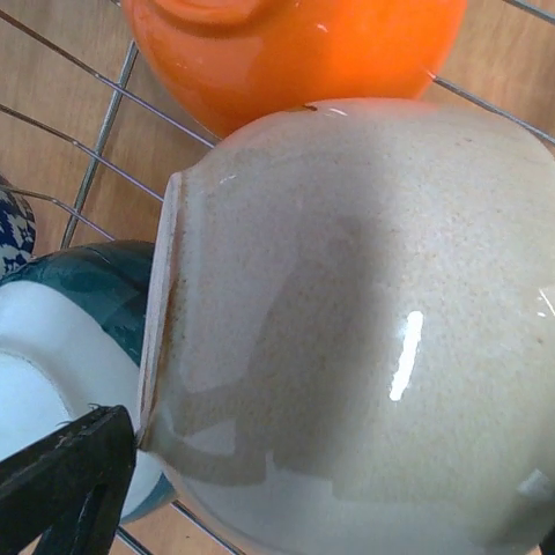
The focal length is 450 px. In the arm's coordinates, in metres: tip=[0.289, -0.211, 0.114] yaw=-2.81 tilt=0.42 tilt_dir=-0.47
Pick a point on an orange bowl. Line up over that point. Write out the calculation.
Orange bowl: at (237, 60)
Going straight down, the gripper lands at: (325, 434)
Error right in the image ≈ -0.037 m
Error up in the image ≈ 0.087 m
Image right, in the arm's axes = (cos(yaw), sin(yaw)) = (cos(-2.81), sin(-2.81)) = (-0.946, -0.326)
Image up, in the arm's axes = (-sin(yaw), cos(yaw)) = (0.326, -0.946)
Move = error right × image right + error up × image up = -0.037 × (-0.946, -0.326) + 0.087 × (0.326, -0.946) = (0.063, -0.070) m
New position = tip + move = (0.289, -0.211) + (0.063, -0.070) = (0.352, -0.281) m
Length of the move = √(0.063² + (-0.070)²) = 0.094 m
Lined up to begin with (within 0.02 m)? 0.094 ≥ 0.02, so no
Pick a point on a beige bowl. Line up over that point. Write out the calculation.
Beige bowl: at (376, 361)
Going straight down, the gripper lands at: (325, 434)
Error right in the image ≈ 0.014 m
Error up in the image ≈ 0.025 m
Image right, in the arm's axes = (cos(yaw), sin(yaw)) = (cos(-2.81), sin(-2.81)) = (-0.946, -0.326)
Image up, in the arm's axes = (-sin(yaw), cos(yaw)) = (0.326, -0.946)
Move = error right × image right + error up × image up = 0.014 × (-0.946, -0.326) + 0.025 × (0.326, -0.946) = (-0.005, -0.028) m
New position = tip + move = (0.289, -0.211) + (-0.005, -0.028) = (0.284, -0.239) m
Length of the move = √((-0.005)² + (-0.028)²) = 0.028 m
Lined up to begin with (within 0.02 m)? 0.028 ≥ 0.02, so no
